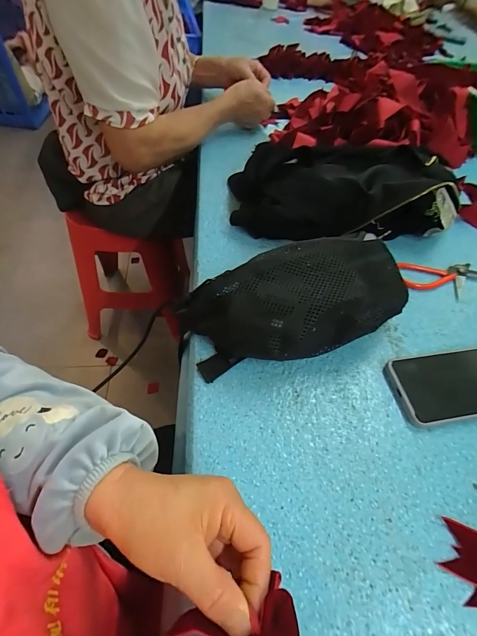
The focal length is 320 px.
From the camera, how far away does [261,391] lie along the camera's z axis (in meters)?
0.35

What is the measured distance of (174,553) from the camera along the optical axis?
0.19m

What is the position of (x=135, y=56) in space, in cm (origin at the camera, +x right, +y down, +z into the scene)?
(-15.2, -38.7, 48.0)

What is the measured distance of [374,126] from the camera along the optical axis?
576 mm

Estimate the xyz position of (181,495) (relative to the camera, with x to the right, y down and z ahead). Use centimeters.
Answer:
(-3.7, 11.7, 21.3)

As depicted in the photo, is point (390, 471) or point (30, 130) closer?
point (390, 471)

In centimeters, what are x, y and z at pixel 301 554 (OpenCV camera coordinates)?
(5.2, 19.3, 26.6)

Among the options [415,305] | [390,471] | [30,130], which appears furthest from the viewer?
[30,130]

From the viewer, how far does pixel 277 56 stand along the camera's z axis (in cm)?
89.1

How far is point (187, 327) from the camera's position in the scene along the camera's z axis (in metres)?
0.38

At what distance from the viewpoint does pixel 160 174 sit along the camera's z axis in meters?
0.73

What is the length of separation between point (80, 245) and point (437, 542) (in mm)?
955

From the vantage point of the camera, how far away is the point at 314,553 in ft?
0.88

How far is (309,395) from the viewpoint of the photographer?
350 millimetres

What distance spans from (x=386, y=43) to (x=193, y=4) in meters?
1.22

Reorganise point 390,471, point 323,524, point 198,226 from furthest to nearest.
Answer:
1. point 198,226
2. point 390,471
3. point 323,524

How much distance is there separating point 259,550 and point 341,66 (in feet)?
3.71

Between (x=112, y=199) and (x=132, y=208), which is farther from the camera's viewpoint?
(x=132, y=208)

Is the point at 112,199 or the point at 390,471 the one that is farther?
the point at 112,199

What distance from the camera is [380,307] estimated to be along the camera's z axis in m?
0.34

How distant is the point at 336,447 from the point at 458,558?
0.12 metres

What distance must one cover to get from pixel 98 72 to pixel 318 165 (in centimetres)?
34.4

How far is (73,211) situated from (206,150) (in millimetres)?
406
